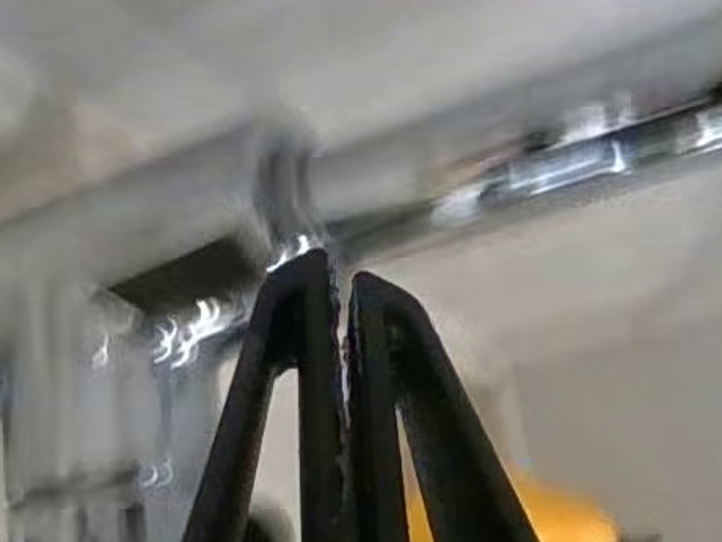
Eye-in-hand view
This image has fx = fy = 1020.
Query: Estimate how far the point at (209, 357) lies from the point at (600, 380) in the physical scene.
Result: 39 cm.
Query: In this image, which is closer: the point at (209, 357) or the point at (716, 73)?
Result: The point at (716, 73).
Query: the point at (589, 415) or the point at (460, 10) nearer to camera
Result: The point at (460, 10).
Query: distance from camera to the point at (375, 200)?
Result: 20 cm.
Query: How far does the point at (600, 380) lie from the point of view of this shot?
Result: 57 cm.
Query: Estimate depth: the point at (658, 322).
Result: 55 cm.
